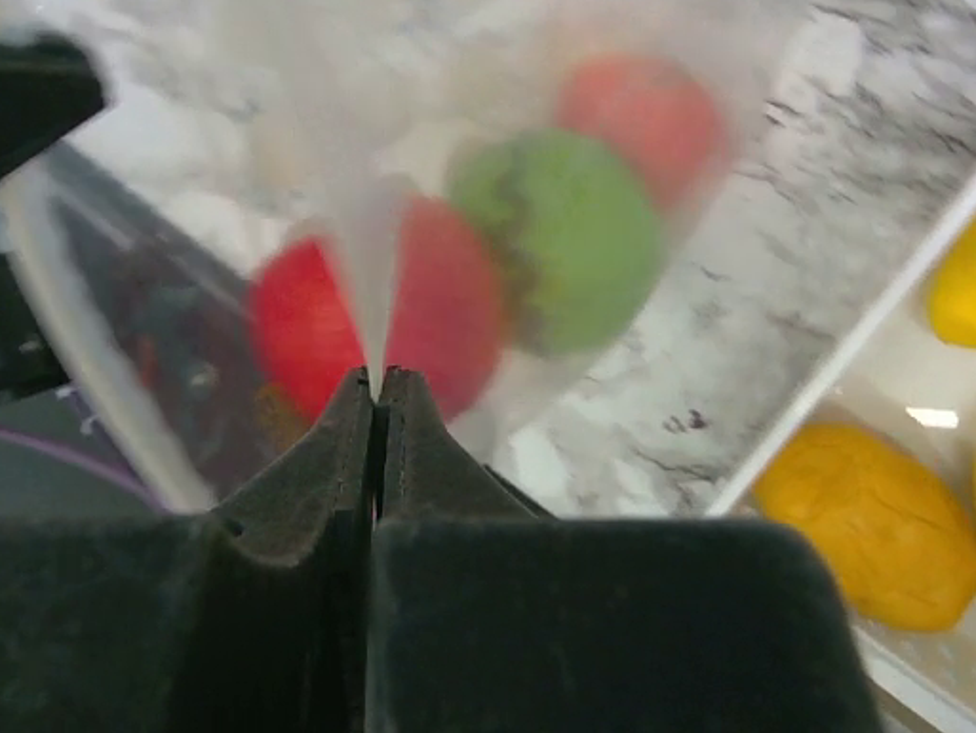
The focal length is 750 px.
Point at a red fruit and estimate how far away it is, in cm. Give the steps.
Location: (642, 107)
Endpoints: (581, 65), (709, 168)
Size in pixels = sqrt((709 - 581)^2 + (168 - 65)^2) = 164 px
Physical size ≈ 7.5 cm
Distance from the camera = focal length * physical size / size in pixels = 750 * 7.5 / 164 = 34.3 cm
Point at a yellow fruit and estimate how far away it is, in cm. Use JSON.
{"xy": [887, 526], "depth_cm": 27.4}
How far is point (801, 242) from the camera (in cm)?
32.2
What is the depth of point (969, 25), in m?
0.28
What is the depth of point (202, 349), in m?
0.51
